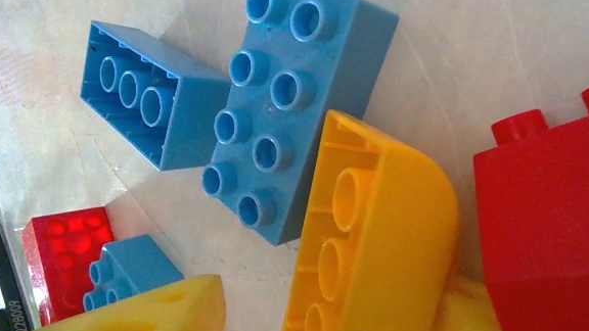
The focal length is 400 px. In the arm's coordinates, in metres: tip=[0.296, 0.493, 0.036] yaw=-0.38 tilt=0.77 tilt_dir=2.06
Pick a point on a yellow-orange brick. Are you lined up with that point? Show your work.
Yellow-orange brick: pixel (371, 266)
Going straight down, the gripper lands at: (321, 294)
Gap right in the image ≈ 0.019 m
Gap up in the image ≈ 0.013 m
Image right, in the arm's axes = (cos(yaw), sin(yaw)) = (cos(-0.38), sin(-0.38)) = (0.929, -0.371)
Image up, in the arm's axes = (-sin(yaw), cos(yaw)) = (0.371, 0.929)
Move = gap right * image right + gap up * image up = 0.019 * (0.929, -0.371) + 0.013 * (0.371, 0.929) = (0.022, 0.005) m
Goal = tip + move = (0.296, 0.493) + (0.022, 0.005) = (0.318, 0.498) m
Distance to move = sqrt(0.022^2 + 0.005^2) = 0.023 m
Lined up (within 0.02 m)? 0.023 >= 0.02, so no
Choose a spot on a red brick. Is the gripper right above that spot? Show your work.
Red brick: pixel (565, 235)
Going straight down, the gripper lands at: (321, 294)
Gap right in the image ≈ 0.049 m
Gap up in the image ≈ 0.022 m
Image right, in the arm's axes = (cos(yaw), sin(yaw)) = (cos(-0.38), sin(-0.38)) = (0.929, -0.371)
Image up, in the arm's axes = (-sin(yaw), cos(yaw)) = (0.371, 0.929)
Move = gap right * image right + gap up * image up = 0.049 * (0.929, -0.371) + 0.022 * (0.371, 0.929) = (0.054, 0.002) m
Goal = tip + move = (0.296, 0.493) + (0.054, 0.002) = (0.350, 0.495) m
Distance to move = sqrt(0.054^2 + 0.002^2) = 0.054 m
Lined up (within 0.02 m)? 0.054 >= 0.02, so no
